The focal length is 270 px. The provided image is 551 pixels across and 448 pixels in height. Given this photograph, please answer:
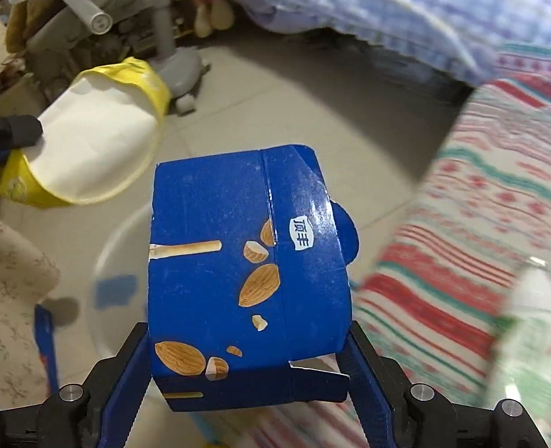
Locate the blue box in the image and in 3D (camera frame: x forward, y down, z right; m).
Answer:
(243, 276), at (0.107, 0.019, -0.011)

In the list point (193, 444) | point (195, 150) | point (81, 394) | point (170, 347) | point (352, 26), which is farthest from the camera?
point (195, 150)

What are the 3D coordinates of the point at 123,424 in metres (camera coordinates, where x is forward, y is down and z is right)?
(0.063, 0.056, -0.041)

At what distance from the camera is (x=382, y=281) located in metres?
0.18

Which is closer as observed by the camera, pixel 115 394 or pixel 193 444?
pixel 115 394

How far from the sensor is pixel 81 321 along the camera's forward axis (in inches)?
21.06

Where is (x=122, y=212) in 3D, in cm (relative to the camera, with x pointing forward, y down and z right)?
(71.4, -3.2, -39.5)

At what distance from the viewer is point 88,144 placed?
142mm

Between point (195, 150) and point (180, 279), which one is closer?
point (180, 279)

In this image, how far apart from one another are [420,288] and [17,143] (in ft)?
0.81

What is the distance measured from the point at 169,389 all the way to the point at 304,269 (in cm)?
6.7

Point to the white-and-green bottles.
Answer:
[531,329]

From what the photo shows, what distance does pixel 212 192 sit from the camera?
4.85 inches

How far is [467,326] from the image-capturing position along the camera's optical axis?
5.72 inches

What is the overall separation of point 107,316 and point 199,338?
16.5cm

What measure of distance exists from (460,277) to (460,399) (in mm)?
76

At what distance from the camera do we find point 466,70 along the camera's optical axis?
14.75 inches

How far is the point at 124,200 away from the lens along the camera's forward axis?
0.74 meters

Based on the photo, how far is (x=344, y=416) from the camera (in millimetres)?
133
